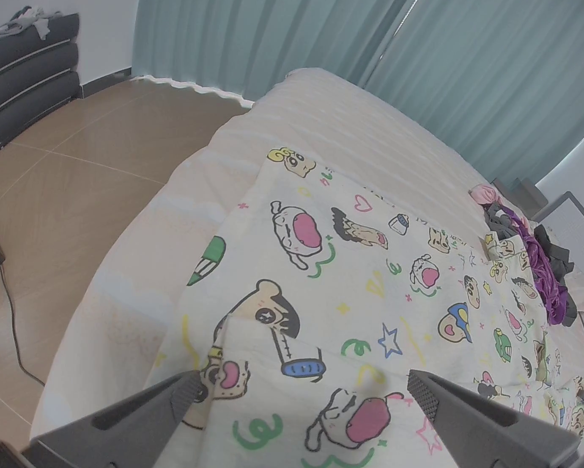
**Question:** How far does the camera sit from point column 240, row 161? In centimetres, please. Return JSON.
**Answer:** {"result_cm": 22.0}

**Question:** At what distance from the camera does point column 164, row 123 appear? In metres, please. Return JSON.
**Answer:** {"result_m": 1.006}

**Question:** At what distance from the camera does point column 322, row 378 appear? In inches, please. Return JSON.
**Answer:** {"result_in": 3.6}

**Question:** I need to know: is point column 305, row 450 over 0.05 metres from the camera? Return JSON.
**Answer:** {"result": true}

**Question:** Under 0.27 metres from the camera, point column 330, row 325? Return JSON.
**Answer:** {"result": true}

